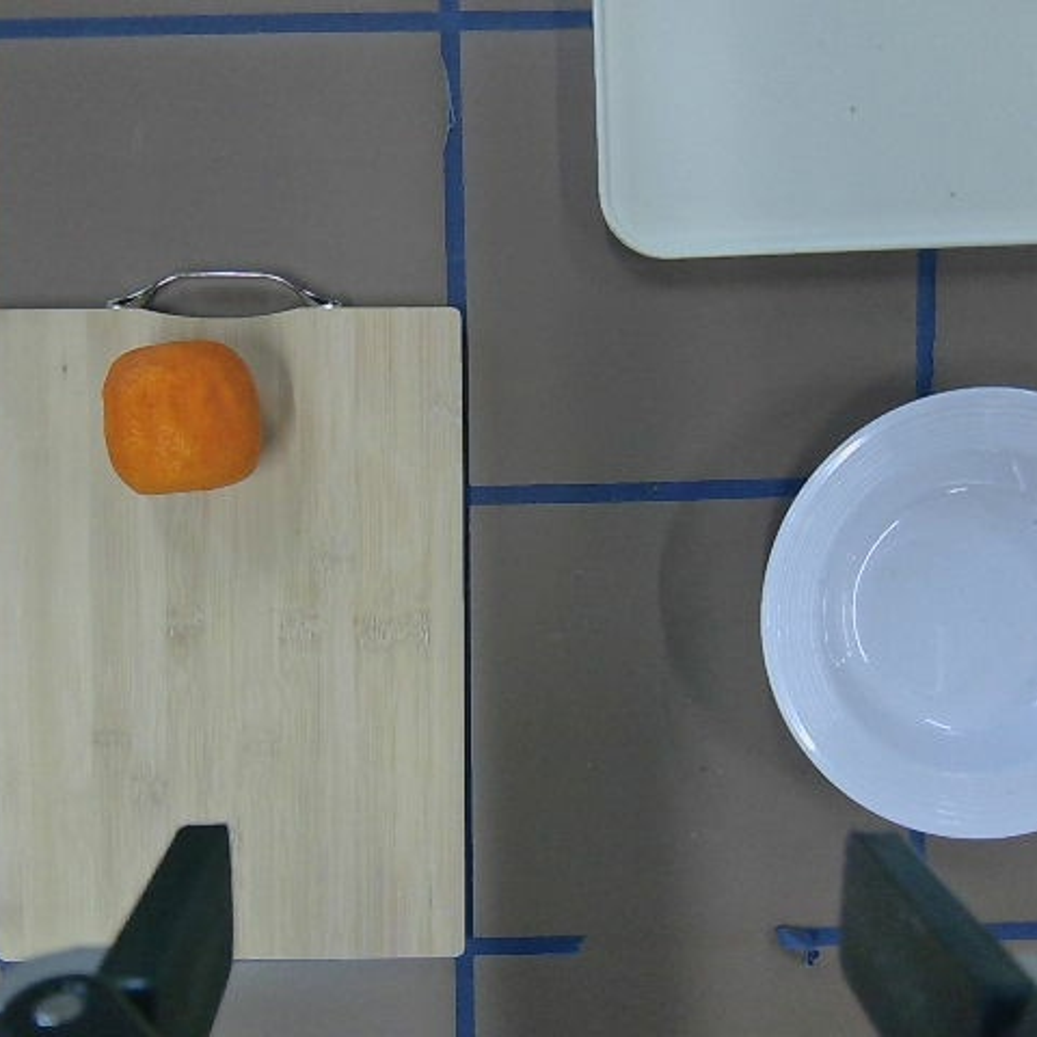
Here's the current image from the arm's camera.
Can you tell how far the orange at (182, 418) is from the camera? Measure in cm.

The camera is 43.2 centimeters from the orange at (182, 418).

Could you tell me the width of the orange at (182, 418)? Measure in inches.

I'd say 2.7 inches.

